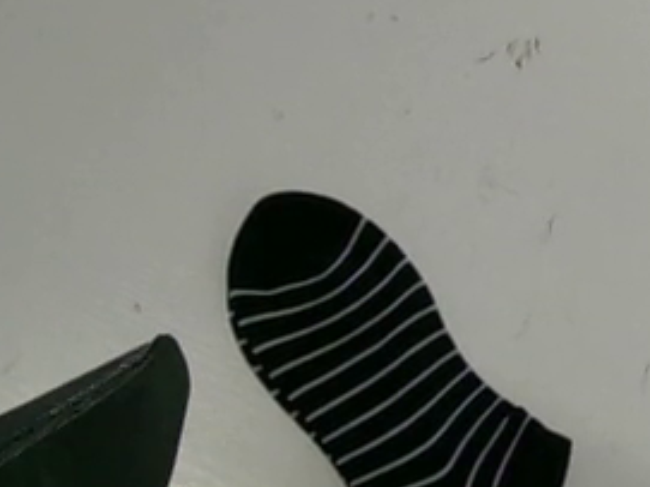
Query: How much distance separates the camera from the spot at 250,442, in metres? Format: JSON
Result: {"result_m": 0.391}
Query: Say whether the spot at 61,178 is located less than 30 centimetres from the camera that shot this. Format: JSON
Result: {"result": false}
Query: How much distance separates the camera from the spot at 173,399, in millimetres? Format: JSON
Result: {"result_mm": 151}
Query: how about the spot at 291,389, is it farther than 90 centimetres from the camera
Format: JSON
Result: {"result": false}
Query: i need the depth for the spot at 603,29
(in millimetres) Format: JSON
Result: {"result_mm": 518}
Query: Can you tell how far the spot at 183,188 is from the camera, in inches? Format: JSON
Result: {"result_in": 17.1}
